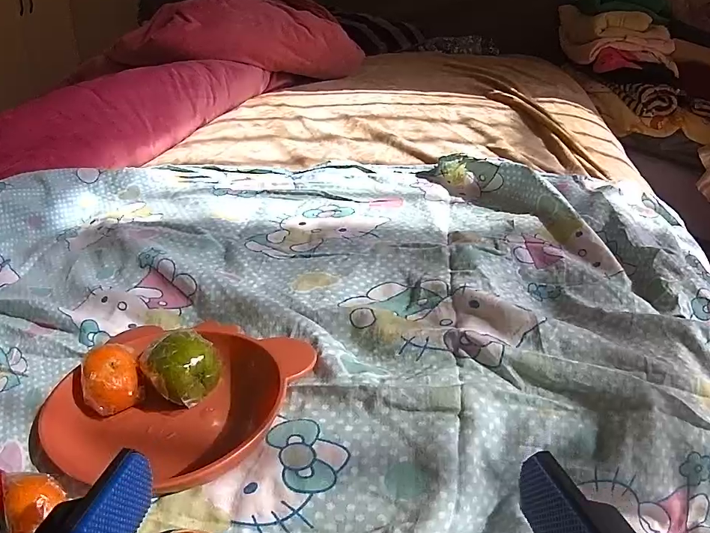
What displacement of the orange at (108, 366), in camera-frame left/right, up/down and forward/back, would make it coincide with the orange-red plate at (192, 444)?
right: 59mm, then down: 40mm, then back: 18mm

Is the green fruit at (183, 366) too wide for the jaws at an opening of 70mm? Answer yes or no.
no

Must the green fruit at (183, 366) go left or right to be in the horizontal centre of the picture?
right

